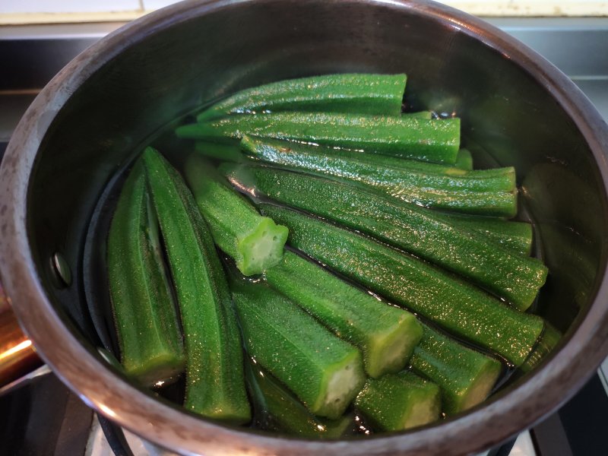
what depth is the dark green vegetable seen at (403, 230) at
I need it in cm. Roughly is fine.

26 cm

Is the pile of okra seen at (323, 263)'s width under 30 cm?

yes

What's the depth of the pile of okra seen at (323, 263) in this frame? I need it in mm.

264 mm

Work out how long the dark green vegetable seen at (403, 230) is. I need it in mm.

112 mm

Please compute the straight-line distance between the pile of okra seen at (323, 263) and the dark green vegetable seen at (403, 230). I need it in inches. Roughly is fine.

1 in

